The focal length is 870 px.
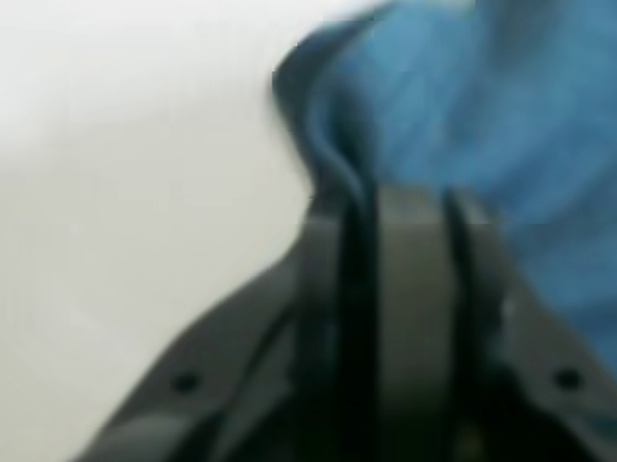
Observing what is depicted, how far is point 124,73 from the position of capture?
30.0 cm

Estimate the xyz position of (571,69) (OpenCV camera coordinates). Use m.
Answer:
(0.069, -0.042, 0.224)

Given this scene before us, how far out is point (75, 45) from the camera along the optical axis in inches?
12.06

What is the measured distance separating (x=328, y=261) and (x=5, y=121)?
0.234 m

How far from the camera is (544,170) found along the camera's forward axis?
221mm

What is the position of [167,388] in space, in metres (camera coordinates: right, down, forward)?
(-0.014, 0.016, 0.088)

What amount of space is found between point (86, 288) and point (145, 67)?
0.076 metres

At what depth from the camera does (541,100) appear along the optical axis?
22.2cm

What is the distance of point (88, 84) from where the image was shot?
0.991 ft

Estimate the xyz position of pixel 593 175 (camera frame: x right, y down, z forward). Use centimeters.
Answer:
(7.5, -1.4, 22.2)

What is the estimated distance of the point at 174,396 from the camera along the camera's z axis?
0.283 feet

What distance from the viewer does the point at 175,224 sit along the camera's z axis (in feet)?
0.930

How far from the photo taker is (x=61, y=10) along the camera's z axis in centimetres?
31.0

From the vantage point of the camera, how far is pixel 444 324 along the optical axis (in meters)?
0.094
